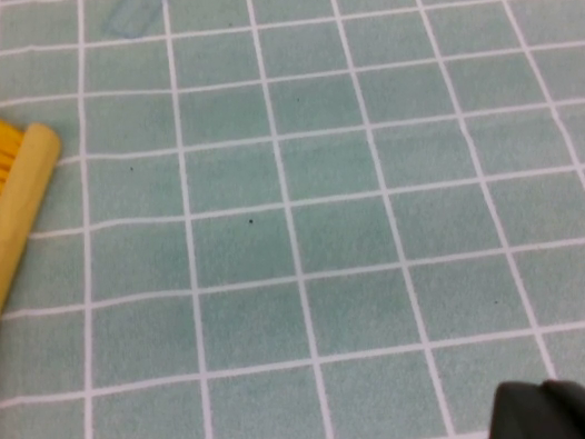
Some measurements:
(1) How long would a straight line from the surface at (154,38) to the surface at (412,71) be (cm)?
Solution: 14.8 centimeters
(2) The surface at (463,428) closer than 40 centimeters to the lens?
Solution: Yes
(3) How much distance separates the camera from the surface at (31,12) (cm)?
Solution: 39.4 centimeters
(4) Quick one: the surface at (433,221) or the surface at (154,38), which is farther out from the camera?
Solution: The surface at (154,38)
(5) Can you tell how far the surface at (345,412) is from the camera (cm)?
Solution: 28.1 centimeters
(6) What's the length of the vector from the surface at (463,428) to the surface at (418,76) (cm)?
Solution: 19.6 centimeters
